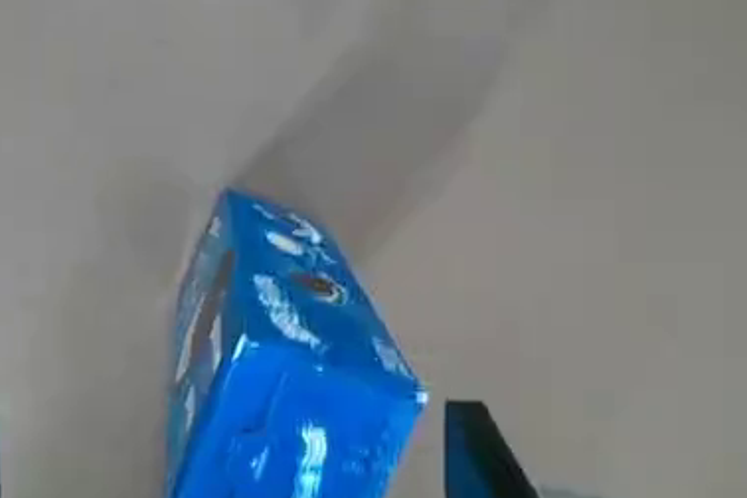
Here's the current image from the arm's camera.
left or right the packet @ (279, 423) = right
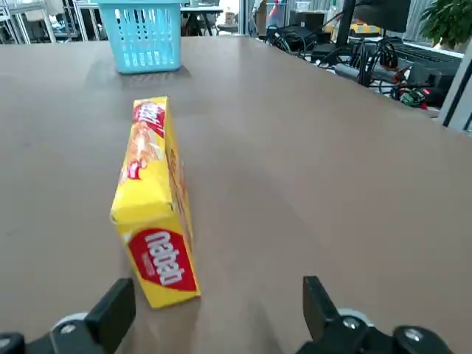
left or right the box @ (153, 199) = left
